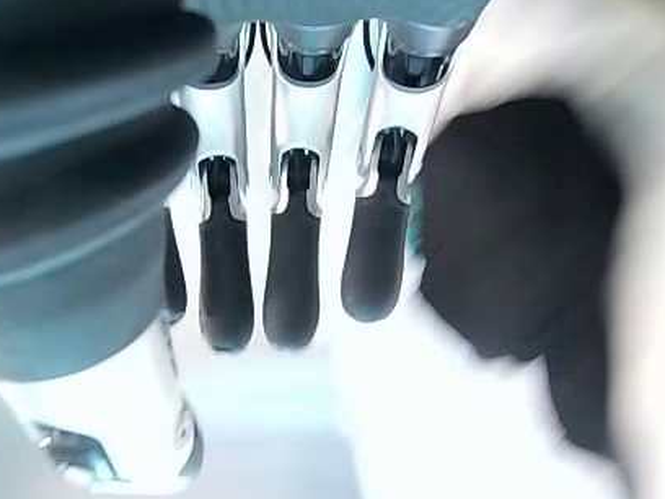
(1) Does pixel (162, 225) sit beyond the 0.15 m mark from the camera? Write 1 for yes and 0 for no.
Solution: 0
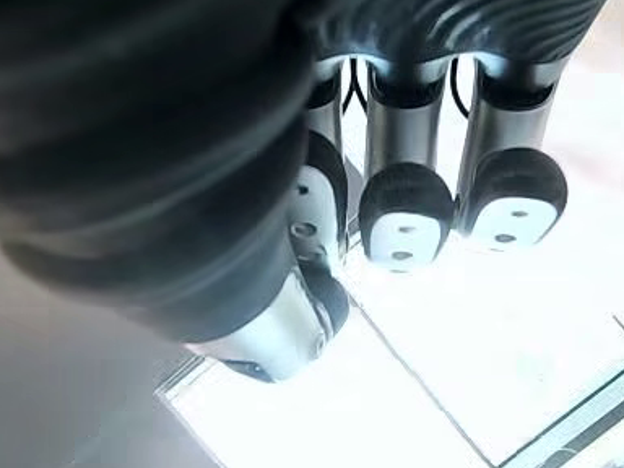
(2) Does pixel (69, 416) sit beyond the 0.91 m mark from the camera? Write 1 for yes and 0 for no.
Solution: 1
